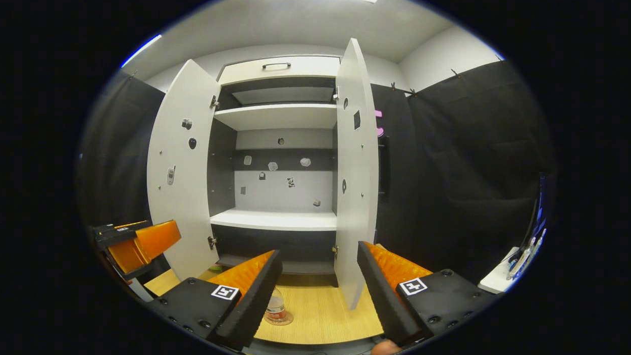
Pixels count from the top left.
> Tell which is farther away: the point at (375, 285) or the point at (403, 196).
The point at (403, 196)
> How far is the point at (210, 260) located from the point at (375, 285)? A rough figure will do. Write numbers in words.
Twenty-four inches
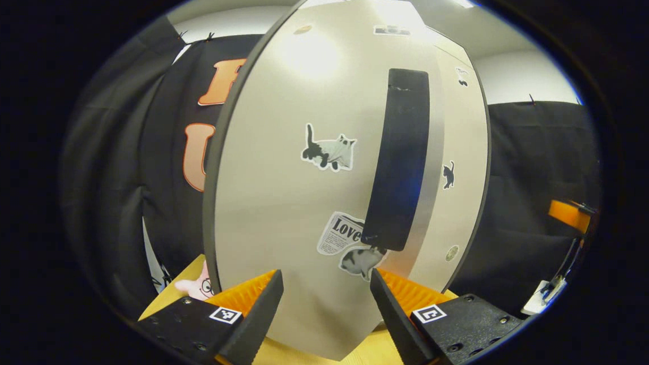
> How far is the point at (180, 244) located from the point at (184, 125)? A rough figure will do. Write numbers in words.
Twenty-four inches
